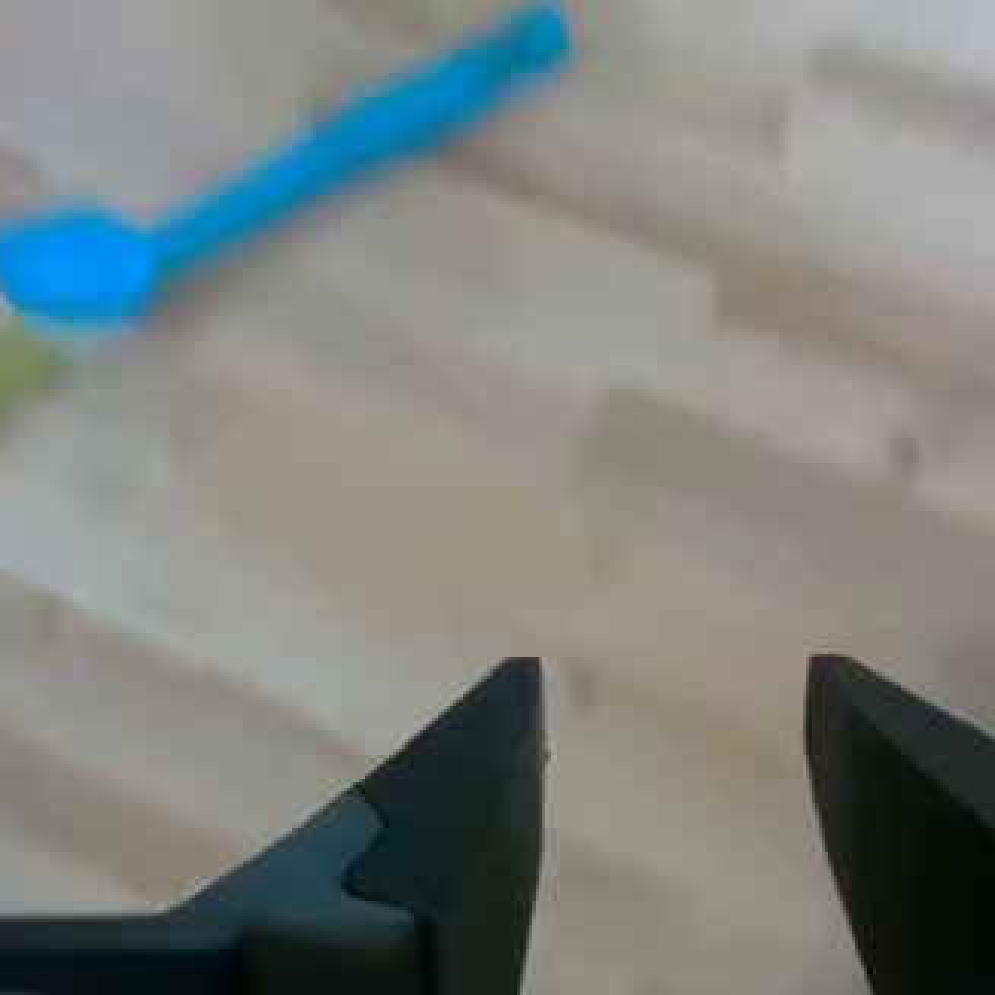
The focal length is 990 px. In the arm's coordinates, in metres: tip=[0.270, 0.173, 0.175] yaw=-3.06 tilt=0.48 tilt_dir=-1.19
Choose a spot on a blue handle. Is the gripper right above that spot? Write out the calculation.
Blue handle: at (436, 101)
Spot straight below the gripper: (734, 662)
Gap right in the image ≈ -0.094 m
Gap up in the image ≈ 0.180 m
Image right, in the arm's axes = (cos(yaw), sin(yaw)) = (cos(-3.06), sin(-3.06)) = (-0.997, -0.082)
Image up, in the arm's axes = (-sin(yaw), cos(yaw)) = (0.082, -0.997)
Move = gap right × image right + gap up × image up = -0.094 × (-0.997, -0.082) + 0.180 × (0.082, -0.997) = (0.108, -0.172) m
Target = tip + move = (0.270, 0.173) + (0.108, -0.172) = (0.378, 0.001) m
Length of the move = √(0.108² + (-0.172)²) = 0.203 m
Lined up (within 0.02 m)? 0.203 ≥ 0.02, so no
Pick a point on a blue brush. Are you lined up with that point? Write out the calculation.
Blue brush: at (83, 269)
Spot straight below the gripper: (734, 662)
Gap right in the image ≈ -0.195 m
Gap up in the image ≈ 0.118 m
Image right, in the arm's axes = (cos(yaw), sin(yaw)) = (cos(-3.06), sin(-3.06)) = (-0.997, -0.082)
Image up, in the arm's axes = (-sin(yaw), cos(yaw)) = (0.082, -0.997)
Move = gap right × image right + gap up × image up = -0.195 × (-0.997, -0.082) + 0.118 × (0.082, -0.997) = (0.204, -0.102) m
Target = tip + move = (0.270, 0.173) + (0.204, -0.102) = (0.474, 0.071) m
Length of the move = √(0.204² + (-0.102)²) = 0.228 m
Lined up (within 0.02 m)? 0.228 ≥ 0.02, so no
